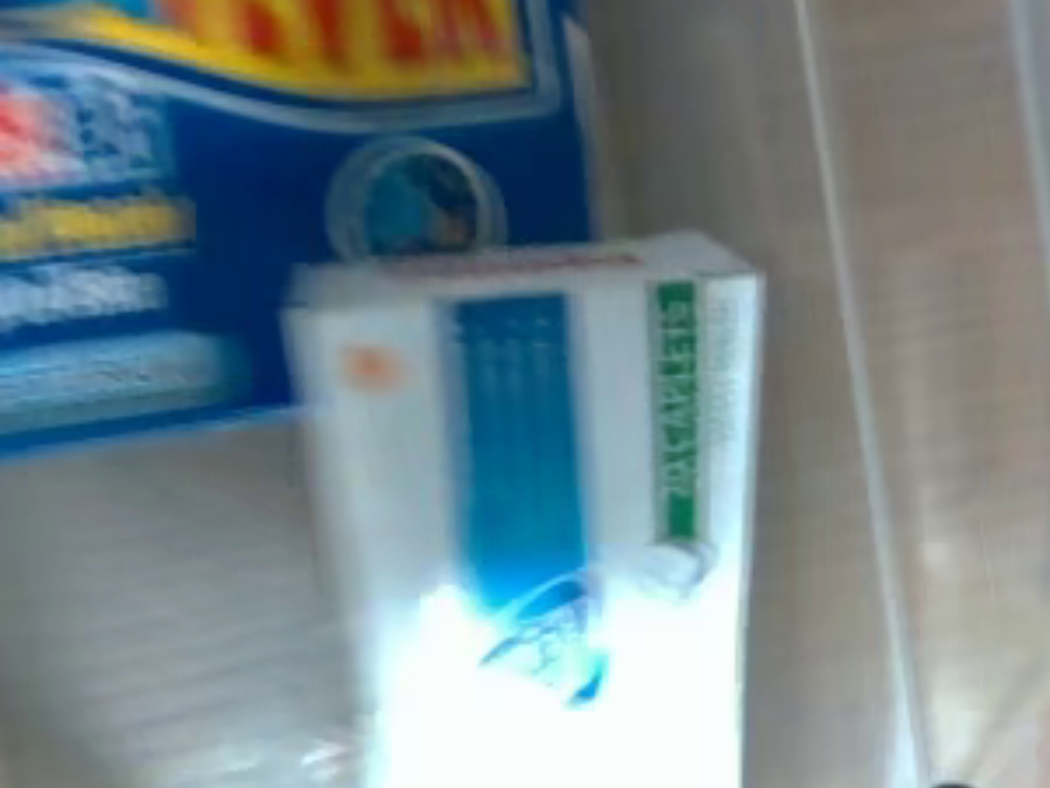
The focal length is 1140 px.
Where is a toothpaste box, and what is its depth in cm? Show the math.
Position in the image: (526, 379)
Edge pixels: (362, 678), (738, 643)
Size in pixels = sqrt((738 - 362)^2 + (678 - 643)^2) = 378 px
Real size ≈ 4.5 cm
Depth = focal length * real size / size in pixels = 1140 * 4.5 / 378 = 13.6 cm
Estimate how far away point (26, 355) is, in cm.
14.1
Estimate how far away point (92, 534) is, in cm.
17.4
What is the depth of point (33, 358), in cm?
14.1
